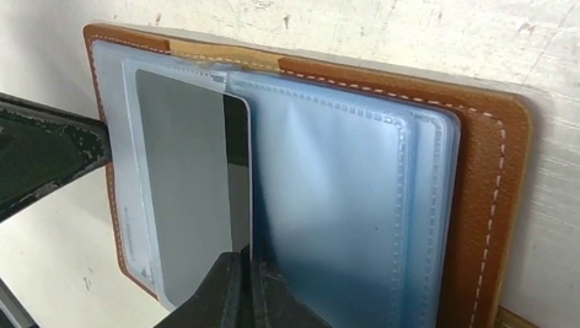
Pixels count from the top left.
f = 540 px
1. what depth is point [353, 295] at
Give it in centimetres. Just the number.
12.3
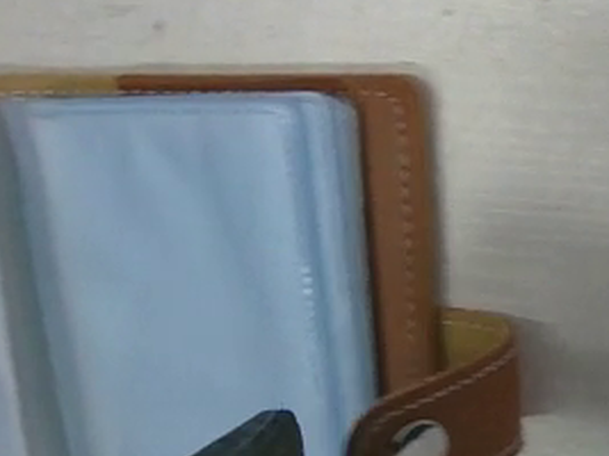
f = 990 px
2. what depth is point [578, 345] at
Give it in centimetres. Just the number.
17.2
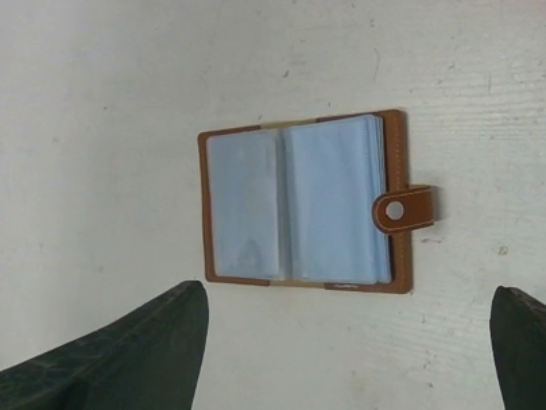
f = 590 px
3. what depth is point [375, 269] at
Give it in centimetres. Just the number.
32.9
